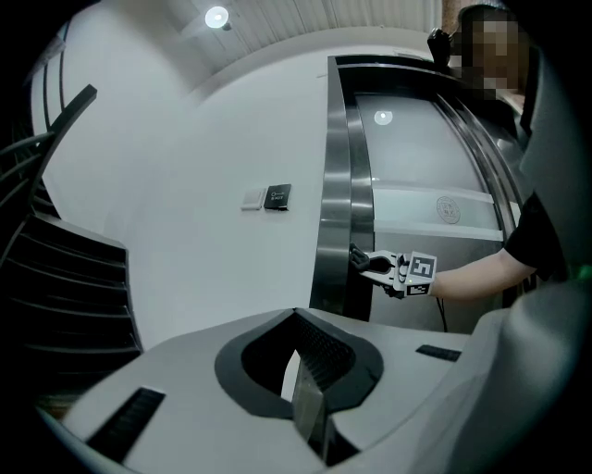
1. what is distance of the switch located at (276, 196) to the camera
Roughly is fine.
~44 cm
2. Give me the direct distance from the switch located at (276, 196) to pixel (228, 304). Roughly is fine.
~38 cm
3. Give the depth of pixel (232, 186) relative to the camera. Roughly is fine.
~54 cm
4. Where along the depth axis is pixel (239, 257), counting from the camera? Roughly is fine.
~43 cm
